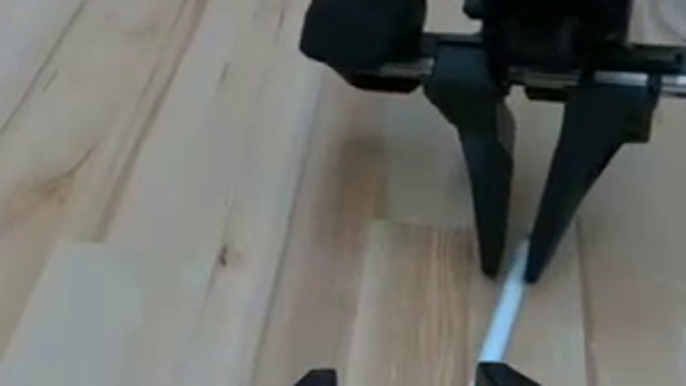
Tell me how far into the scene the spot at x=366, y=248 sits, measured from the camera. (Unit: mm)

Estimated at 316 mm.

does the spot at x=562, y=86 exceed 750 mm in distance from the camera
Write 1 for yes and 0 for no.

0

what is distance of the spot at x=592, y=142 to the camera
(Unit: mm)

Approximately 277 mm.

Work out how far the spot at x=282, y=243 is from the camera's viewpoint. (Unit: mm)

Approximately 317 mm.

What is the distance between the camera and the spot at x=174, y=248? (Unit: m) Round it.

0.32 m or so.

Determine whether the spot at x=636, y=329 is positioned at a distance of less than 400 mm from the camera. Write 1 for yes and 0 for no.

1

